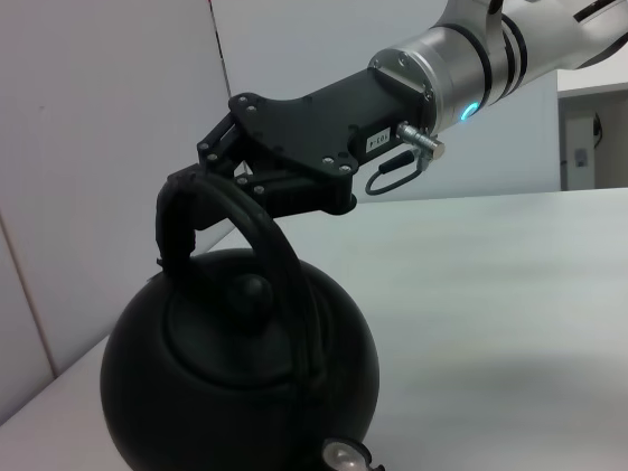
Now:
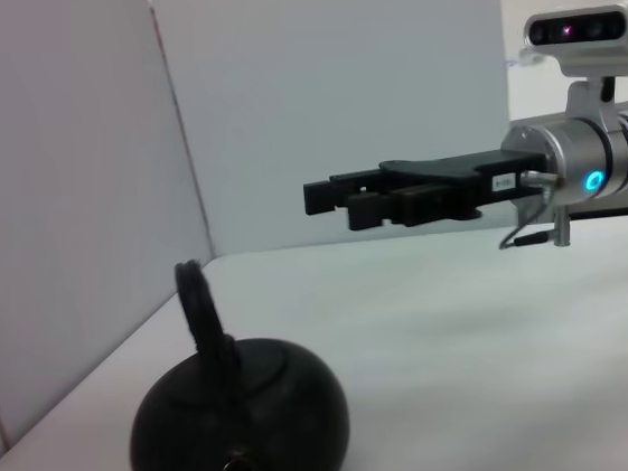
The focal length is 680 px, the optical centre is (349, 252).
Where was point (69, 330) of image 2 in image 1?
[115, 270]
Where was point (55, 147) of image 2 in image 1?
[106, 90]
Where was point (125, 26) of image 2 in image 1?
out of view
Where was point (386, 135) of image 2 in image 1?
hidden
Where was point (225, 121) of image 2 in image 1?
[270, 75]
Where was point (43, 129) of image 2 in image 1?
[95, 71]
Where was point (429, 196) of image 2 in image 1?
moved
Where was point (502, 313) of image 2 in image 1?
[540, 274]
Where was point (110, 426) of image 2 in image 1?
hidden
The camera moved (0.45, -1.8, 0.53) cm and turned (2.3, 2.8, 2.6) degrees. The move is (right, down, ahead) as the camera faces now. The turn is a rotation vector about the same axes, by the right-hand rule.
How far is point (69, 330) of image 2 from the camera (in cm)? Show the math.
Same point in image 1: (115, 270)
Lens distortion: small
With the camera's turn undone = (115, 270) rotated by (-2.3, -2.8, -2.6) degrees = (78, 310)
Parallax in y = 310 − 330 = -20 px
Pixels from centre = 310 − 252 = 58 px
Depth = (focal length × move down − pixels from centre × move ahead) / parallax = (680 × (-1.8) − 58 × 0.53) / (-20) = (-1224 − 30.74) / (-20) = -1254.74 / (-20) = 62.7 cm
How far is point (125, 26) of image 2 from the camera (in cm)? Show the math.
Same point in image 1: out of view, so can't triangulate
Depth ≈ 75.7 cm
